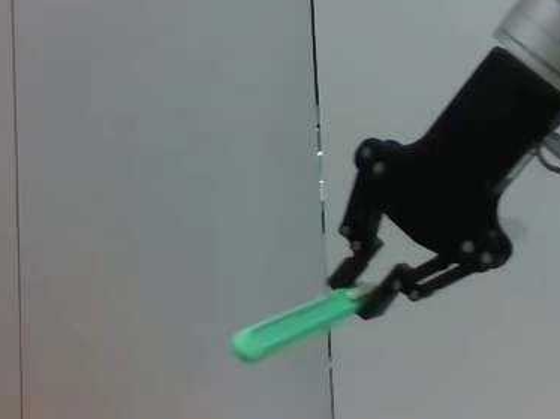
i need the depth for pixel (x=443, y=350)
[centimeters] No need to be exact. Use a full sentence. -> Pixel (x=443, y=350) is at a depth of 89 cm.
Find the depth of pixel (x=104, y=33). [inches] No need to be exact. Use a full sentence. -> Pixel (x=104, y=33) has a depth from the camera of 28 in.
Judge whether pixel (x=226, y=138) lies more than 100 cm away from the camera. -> Nope
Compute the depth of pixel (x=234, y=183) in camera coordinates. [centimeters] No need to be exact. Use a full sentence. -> From the lens, pixel (x=234, y=183) is about 85 cm away.
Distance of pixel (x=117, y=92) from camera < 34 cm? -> Nope
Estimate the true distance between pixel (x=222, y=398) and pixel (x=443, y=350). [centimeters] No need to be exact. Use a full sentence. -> distance from pixel (x=222, y=398) to pixel (x=443, y=350) is roughly 23 cm
